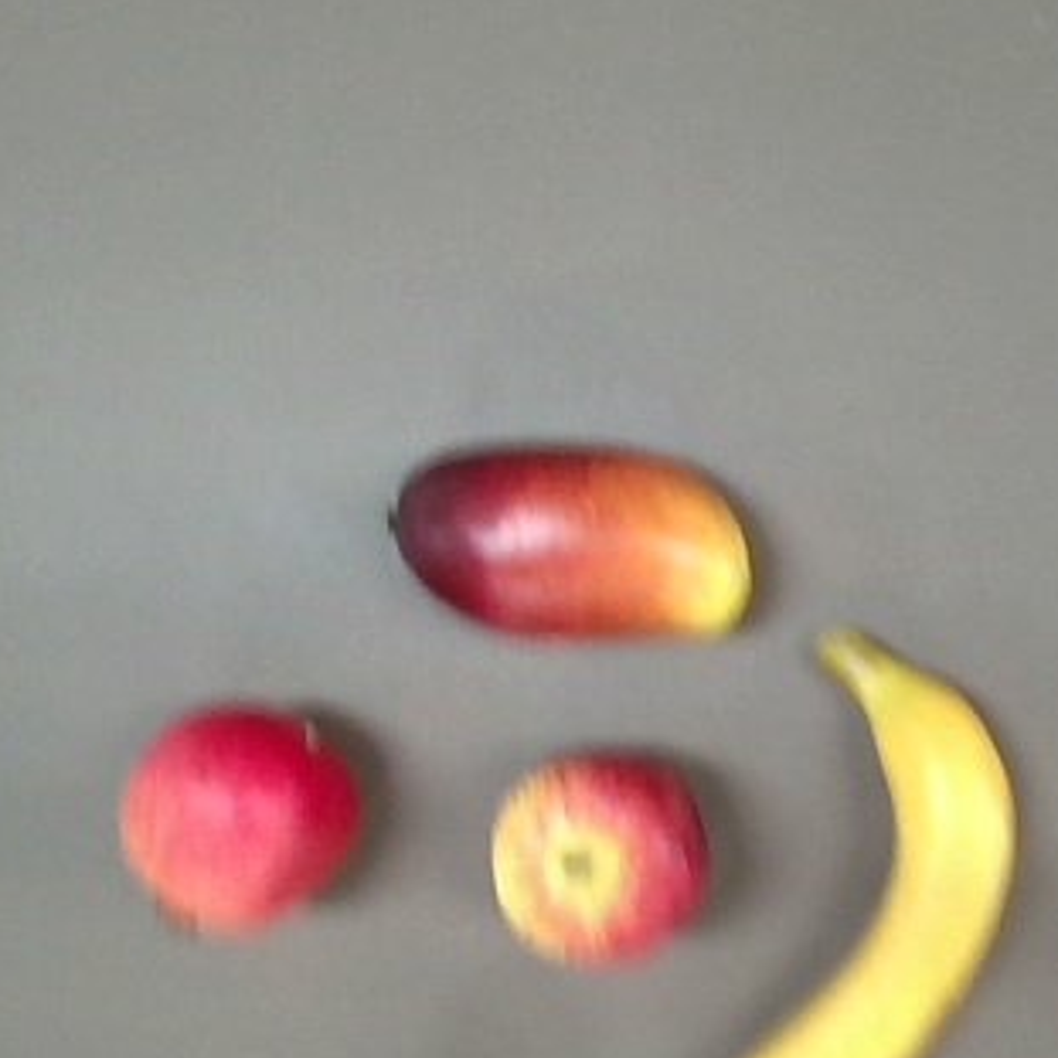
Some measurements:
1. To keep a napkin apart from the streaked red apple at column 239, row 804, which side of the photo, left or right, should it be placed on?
Right
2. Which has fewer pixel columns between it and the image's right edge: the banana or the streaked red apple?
The banana
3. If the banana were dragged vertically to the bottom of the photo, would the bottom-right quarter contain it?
Yes
